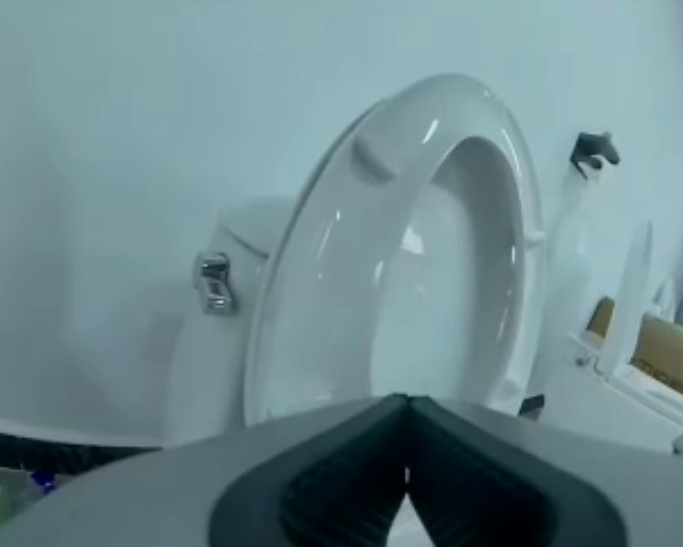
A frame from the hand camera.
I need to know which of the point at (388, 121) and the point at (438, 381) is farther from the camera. The point at (438, 381)
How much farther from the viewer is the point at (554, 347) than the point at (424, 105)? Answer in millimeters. Approximately 1049 millimetres
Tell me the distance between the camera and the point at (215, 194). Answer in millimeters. Approximately 488 millimetres
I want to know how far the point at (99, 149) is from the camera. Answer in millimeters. Approximately 396 millimetres
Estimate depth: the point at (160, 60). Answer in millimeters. Approximately 381 millimetres
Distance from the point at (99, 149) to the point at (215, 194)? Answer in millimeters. Approximately 169 millimetres
